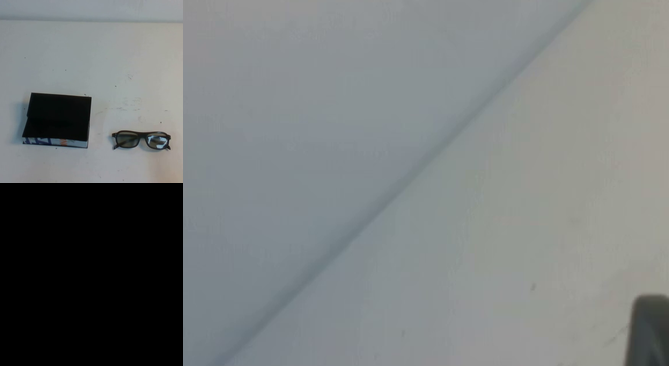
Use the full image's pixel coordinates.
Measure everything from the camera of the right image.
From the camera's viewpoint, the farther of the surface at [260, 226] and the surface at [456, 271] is the surface at [260, 226].
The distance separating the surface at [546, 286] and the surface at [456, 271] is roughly 6 inches.
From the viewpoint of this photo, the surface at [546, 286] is 21 inches away.
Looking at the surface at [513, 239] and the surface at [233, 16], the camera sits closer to the surface at [513, 239].
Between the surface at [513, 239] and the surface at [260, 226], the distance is 17 inches.
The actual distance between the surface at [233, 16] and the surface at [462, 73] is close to 10 inches.
